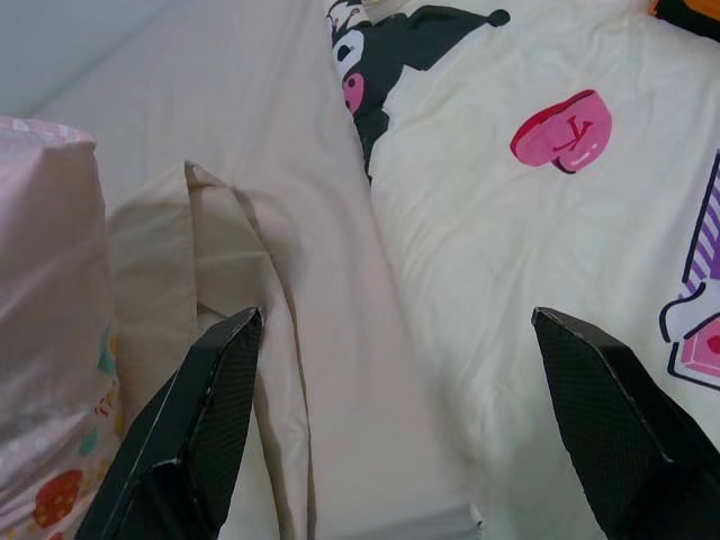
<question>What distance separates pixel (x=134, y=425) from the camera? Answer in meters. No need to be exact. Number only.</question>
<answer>0.07</answer>
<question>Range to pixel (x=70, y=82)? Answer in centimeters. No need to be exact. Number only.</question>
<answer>86</answer>
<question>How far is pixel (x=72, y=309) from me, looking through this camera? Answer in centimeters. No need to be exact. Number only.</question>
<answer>26</answer>
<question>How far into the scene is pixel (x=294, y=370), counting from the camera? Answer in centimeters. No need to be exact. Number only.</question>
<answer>40</answer>
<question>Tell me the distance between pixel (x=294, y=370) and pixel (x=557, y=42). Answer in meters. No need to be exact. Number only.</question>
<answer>0.34</answer>
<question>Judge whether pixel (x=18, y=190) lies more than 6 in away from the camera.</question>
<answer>yes</answer>
